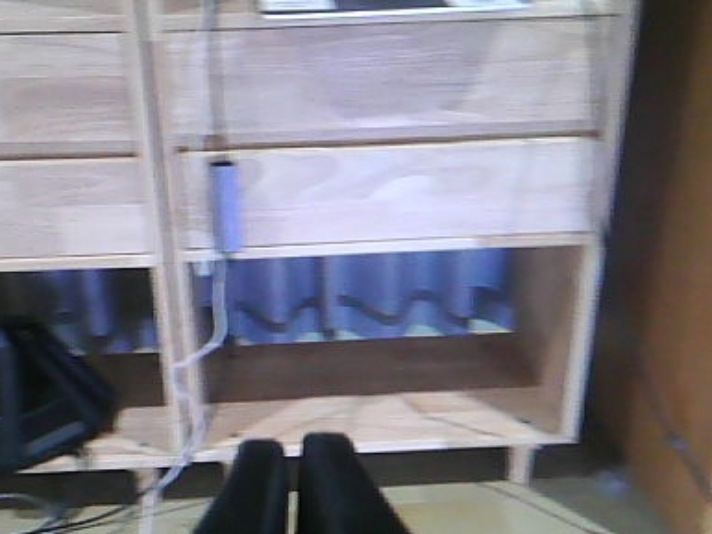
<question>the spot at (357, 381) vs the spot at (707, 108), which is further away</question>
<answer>the spot at (357, 381)</answer>
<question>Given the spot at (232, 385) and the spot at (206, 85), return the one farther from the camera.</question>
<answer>the spot at (232, 385)</answer>
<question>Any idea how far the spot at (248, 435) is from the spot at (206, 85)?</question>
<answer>about 0.59 metres</answer>
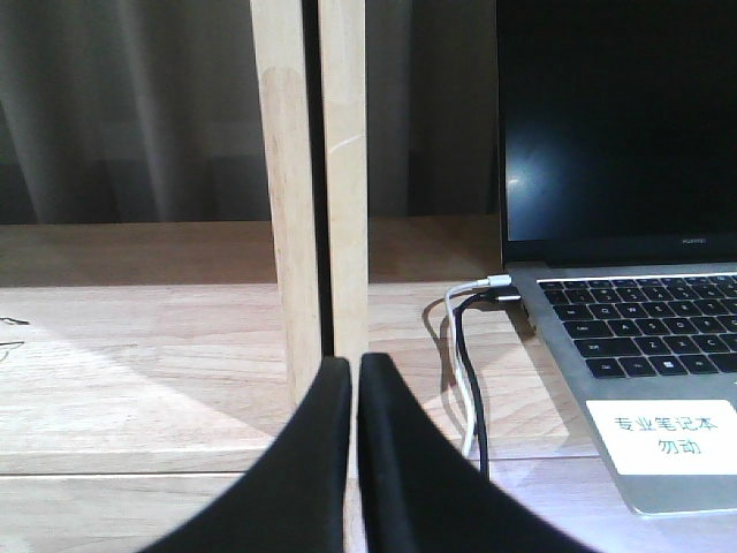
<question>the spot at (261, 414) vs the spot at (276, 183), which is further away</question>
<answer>the spot at (261, 414)</answer>
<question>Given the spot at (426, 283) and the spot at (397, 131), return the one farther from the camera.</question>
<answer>the spot at (397, 131)</answer>
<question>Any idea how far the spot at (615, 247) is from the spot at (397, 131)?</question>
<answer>about 0.26 metres</answer>
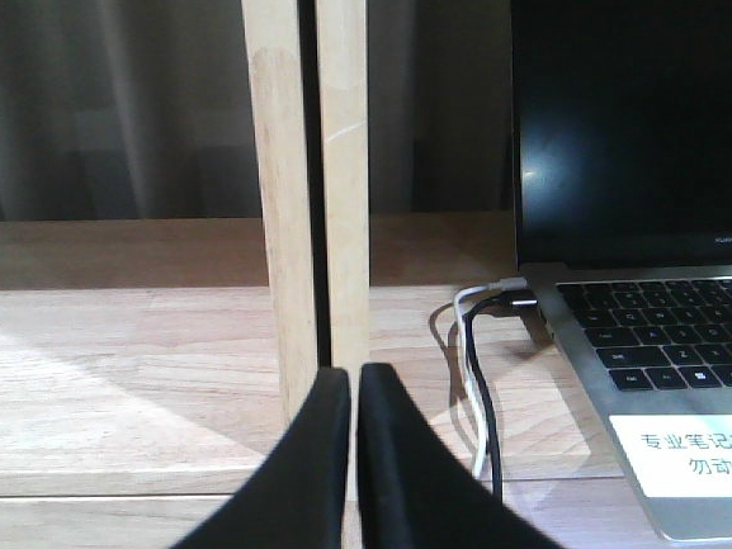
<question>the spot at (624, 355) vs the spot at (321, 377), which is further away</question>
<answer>the spot at (624, 355)</answer>
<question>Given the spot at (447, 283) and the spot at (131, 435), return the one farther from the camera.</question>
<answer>the spot at (447, 283)</answer>
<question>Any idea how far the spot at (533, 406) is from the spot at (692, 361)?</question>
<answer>about 0.10 metres</answer>
